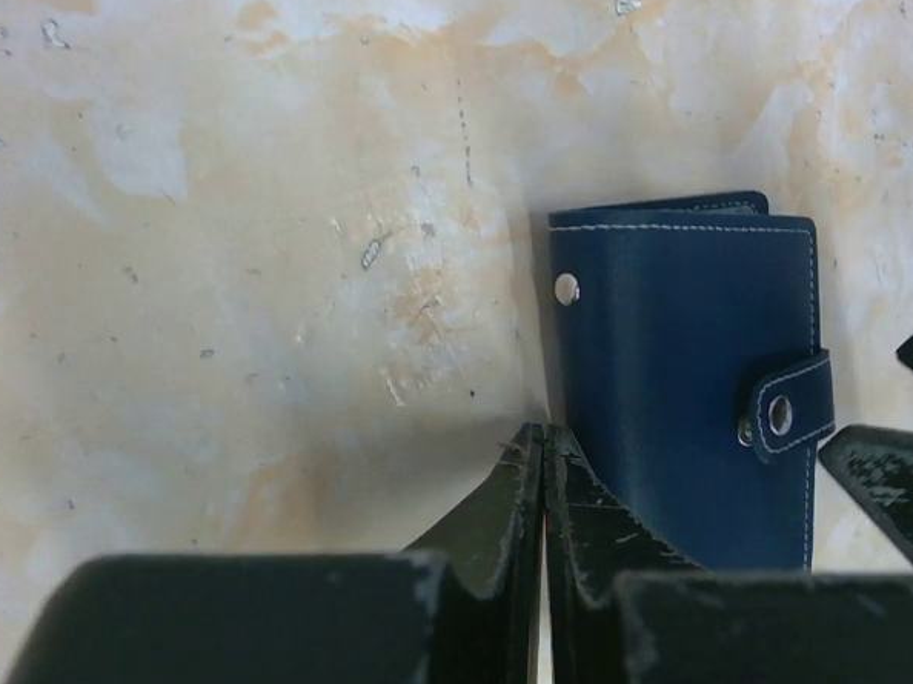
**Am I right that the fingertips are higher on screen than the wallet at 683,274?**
No.

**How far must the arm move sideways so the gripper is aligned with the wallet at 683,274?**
That's 0.031 m right.

